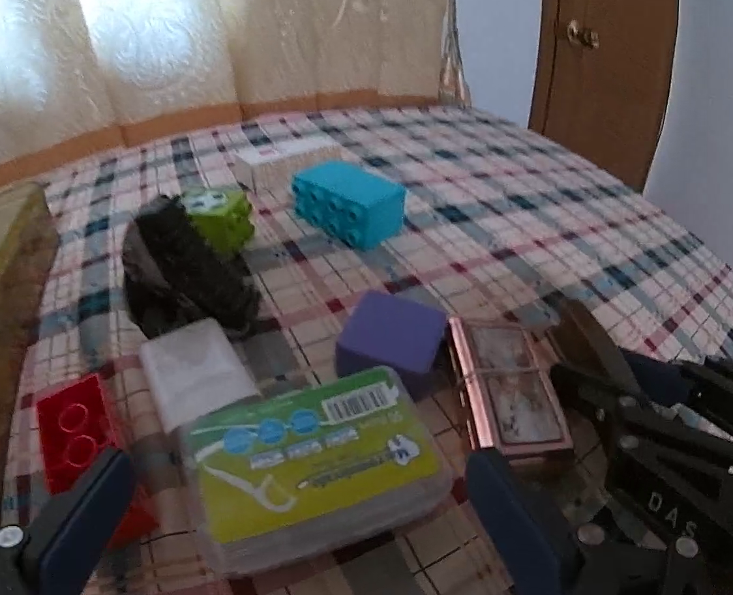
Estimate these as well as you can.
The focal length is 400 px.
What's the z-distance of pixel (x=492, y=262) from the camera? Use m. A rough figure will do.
Approximately 0.25 m.
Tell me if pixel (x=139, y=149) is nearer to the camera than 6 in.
nope
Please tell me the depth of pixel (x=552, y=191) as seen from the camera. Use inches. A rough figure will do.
Pixel (x=552, y=191) sits about 14 in away.
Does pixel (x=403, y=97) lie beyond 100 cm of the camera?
nope
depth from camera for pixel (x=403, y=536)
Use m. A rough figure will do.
I'd estimate 0.12 m.
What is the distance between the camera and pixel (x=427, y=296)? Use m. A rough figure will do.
Somewhere near 0.22 m.
